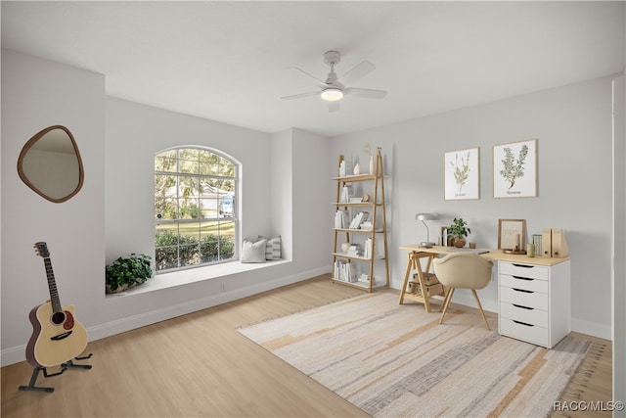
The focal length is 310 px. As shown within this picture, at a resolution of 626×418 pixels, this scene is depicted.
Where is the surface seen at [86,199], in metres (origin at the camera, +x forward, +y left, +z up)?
(2.87, 2.09, 0.09)

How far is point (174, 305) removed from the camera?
11.7 ft

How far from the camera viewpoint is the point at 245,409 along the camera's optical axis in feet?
6.46

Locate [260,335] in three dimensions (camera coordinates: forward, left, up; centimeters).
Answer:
(307, 52, -125)

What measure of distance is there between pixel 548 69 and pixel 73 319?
179 inches

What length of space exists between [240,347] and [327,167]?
361 cm

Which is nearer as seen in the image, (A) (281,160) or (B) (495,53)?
(B) (495,53)

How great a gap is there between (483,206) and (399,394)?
8.53ft

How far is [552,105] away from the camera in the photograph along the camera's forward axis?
129 inches

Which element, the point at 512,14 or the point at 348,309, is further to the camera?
the point at 348,309

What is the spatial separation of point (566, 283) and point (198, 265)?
444 cm

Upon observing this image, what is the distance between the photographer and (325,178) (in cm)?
564

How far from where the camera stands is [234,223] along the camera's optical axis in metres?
5.05

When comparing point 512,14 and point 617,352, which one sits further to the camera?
point 512,14

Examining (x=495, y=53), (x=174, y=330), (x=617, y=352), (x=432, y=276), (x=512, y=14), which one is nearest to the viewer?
(x=617, y=352)

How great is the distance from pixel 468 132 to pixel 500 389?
115 inches

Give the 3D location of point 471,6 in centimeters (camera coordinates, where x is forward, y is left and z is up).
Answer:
(195, -100, 127)

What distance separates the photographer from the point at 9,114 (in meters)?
2.47

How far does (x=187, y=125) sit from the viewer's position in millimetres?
4305

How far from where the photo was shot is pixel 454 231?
147 inches

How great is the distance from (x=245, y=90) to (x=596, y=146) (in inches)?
140

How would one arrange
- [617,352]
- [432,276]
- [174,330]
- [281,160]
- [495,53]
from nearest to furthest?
1. [617,352]
2. [495,53]
3. [174,330]
4. [432,276]
5. [281,160]

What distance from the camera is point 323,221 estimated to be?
18.4ft
